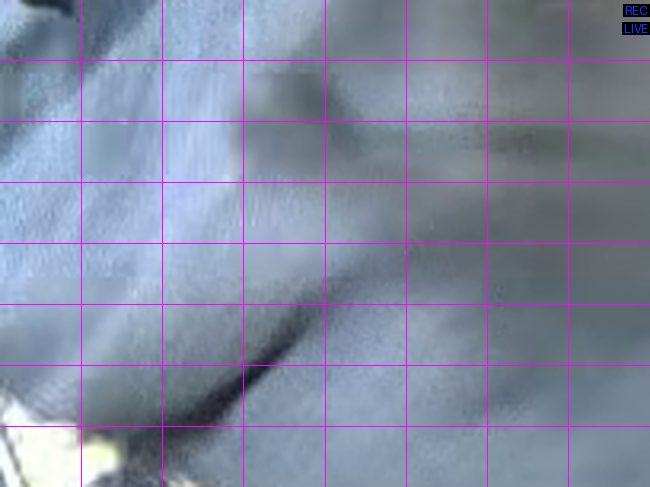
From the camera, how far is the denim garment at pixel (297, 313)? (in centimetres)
It's about 11.5cm away.
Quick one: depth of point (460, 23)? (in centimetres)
Roughly 13.4cm.
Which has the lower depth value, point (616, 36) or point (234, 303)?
The closer one is point (234, 303).
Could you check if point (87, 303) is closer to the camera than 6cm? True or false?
false
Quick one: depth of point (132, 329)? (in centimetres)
11.1cm from the camera.
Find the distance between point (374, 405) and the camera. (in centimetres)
Depth: 11.6cm.
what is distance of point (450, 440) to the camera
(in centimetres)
Roughly 11.8cm.
